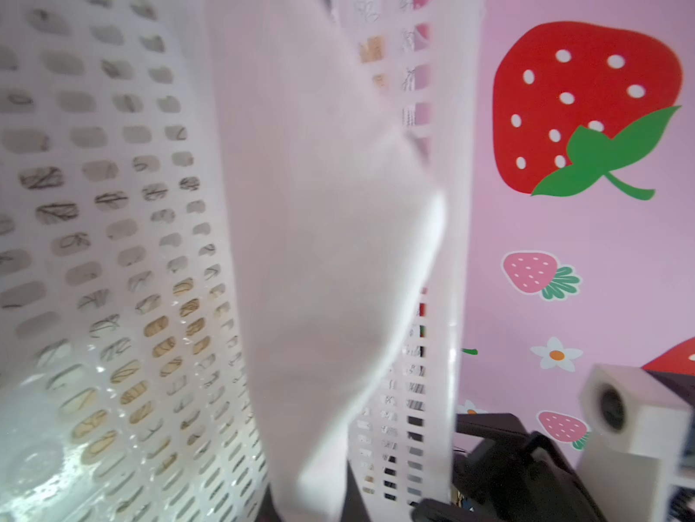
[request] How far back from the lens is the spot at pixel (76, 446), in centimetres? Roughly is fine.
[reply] Approx. 9 cm.
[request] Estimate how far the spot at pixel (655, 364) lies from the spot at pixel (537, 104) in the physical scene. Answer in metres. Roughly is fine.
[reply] Approx. 0.36 m.
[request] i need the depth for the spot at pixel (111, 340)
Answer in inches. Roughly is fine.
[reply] Approx. 4 in.
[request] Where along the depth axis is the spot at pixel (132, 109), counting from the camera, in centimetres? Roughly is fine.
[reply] Approx. 10 cm.
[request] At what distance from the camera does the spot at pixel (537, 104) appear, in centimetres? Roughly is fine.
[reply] Approx. 39 cm.
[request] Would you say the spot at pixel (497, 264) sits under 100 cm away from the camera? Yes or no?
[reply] Yes.
